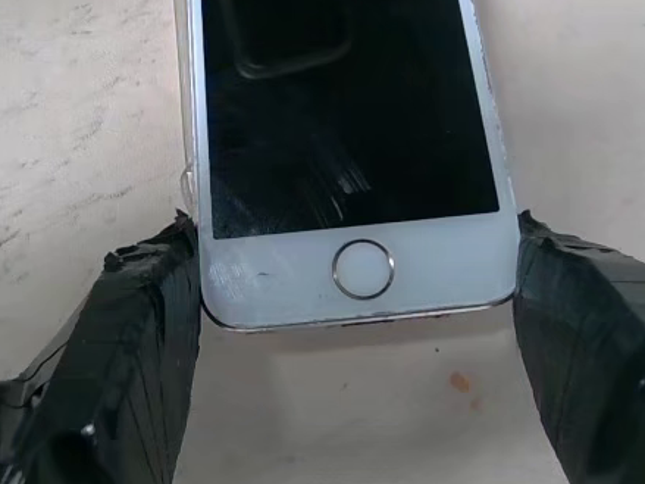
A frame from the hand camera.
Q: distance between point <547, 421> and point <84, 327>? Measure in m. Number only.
0.067
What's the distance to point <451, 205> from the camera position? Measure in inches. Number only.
3.9
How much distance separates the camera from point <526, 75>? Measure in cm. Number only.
12.1
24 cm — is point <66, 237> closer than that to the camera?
Yes.
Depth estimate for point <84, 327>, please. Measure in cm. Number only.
6.6
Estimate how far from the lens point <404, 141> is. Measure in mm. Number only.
102
